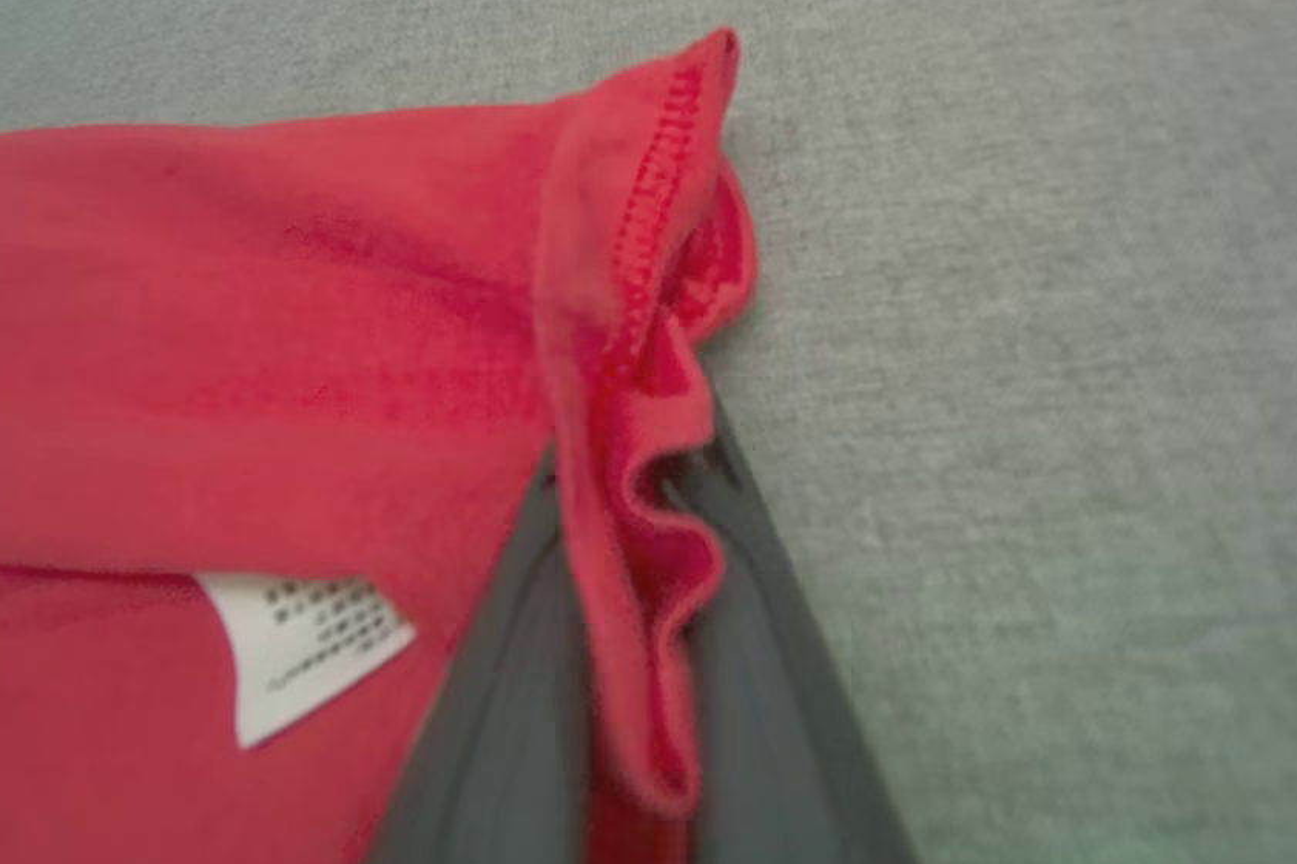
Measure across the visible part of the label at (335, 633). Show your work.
True size ≈ 2.2 cm
Edge pixels: (235, 658), (401, 617)
Size in the image = sqrt((401 - 235)^2 + (658 - 617)^2) = 171 px
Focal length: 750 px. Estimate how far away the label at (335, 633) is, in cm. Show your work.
Distance = focal length * true size / size in the image = 750 * 2.2 / 171 = 9.6 cm
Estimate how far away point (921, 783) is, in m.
0.075
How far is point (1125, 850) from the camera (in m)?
0.069
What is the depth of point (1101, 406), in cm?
9.1
